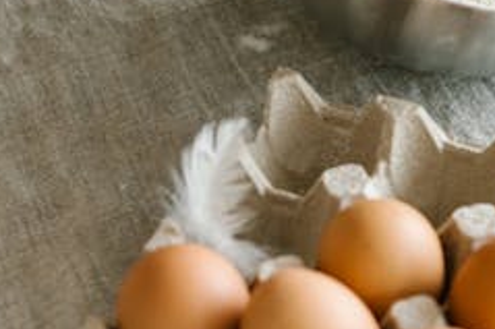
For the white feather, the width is 1 inch.
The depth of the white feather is 31 inches.
